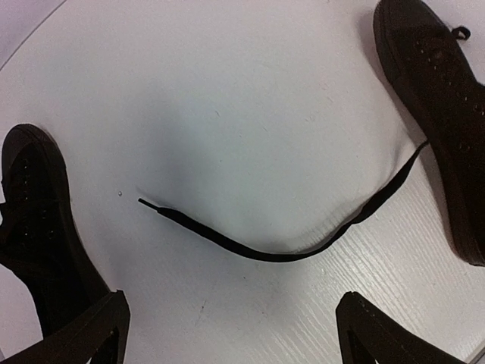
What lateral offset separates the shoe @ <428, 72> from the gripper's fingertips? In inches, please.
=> 5.7 in right.
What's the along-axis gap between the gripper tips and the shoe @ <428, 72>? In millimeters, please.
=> 105 mm.
